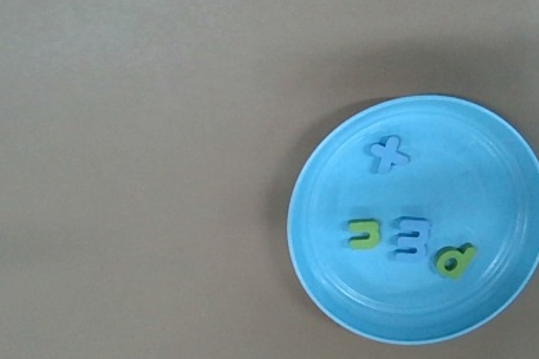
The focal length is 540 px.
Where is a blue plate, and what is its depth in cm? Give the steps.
Position in the image: (420, 208)
Edge pixels: (418, 96), (418, 343)
Size in the image = 343 - 96 = 247 px
Actual size: about 19.9 cm
Depth = focal length * actual size / size in the image = 540 * 19.9 / 247 = 43.5 cm
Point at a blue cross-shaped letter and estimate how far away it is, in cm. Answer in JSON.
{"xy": [388, 157], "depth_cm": 40.9}
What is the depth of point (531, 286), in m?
0.46
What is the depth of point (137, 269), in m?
0.43
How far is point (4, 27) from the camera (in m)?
0.38
